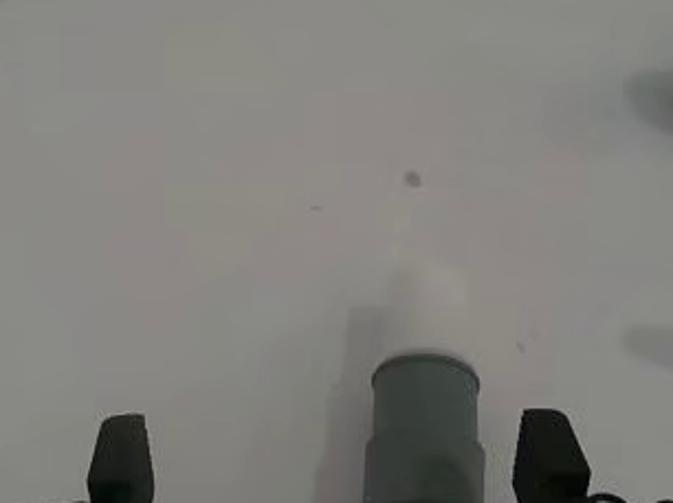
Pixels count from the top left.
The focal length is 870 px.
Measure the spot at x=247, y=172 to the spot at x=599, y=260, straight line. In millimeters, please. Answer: Roughly 113 millimeters in a straight line.
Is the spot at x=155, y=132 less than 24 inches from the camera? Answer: Yep.
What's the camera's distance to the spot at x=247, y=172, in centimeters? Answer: 28.4 centimeters from the camera.
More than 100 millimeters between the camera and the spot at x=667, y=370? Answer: Yep.
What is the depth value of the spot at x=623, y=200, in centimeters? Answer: That's 26.5 centimeters.
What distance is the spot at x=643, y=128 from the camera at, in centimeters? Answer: Somewhere near 28.3 centimeters.
